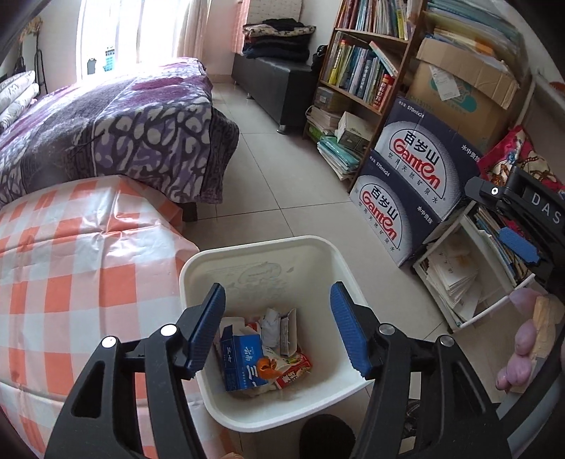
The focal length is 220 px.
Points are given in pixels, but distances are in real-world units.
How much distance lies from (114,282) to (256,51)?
5.508 feet

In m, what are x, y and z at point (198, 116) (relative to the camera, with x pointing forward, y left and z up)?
(0.400, 0.173, 0.254)

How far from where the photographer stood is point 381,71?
56.9cm

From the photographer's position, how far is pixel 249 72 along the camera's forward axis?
4.324 feet

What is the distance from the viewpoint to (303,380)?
379mm

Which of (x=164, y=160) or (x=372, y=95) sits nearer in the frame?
(x=164, y=160)

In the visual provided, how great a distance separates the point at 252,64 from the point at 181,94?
1.217 meters

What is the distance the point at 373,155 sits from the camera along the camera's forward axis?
0.692 m

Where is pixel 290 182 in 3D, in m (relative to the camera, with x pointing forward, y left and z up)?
(0.852, -0.048, 0.205)

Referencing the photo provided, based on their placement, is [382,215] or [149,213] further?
[382,215]

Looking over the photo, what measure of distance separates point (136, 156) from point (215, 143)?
0.187 meters

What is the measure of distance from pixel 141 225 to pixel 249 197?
0.488m

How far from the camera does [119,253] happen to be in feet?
0.783

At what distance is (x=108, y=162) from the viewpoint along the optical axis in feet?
1.126

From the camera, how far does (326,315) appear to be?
348 mm

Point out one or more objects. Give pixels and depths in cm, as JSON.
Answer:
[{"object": "white trash bin", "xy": [268, 247], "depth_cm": 30.1}, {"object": "orange peel", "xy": [266, 366], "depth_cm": 34.1}, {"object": "blue box", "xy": [240, 364], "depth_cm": 33.4}]

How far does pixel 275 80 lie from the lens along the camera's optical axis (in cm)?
98.5

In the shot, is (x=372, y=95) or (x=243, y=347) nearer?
(x=243, y=347)
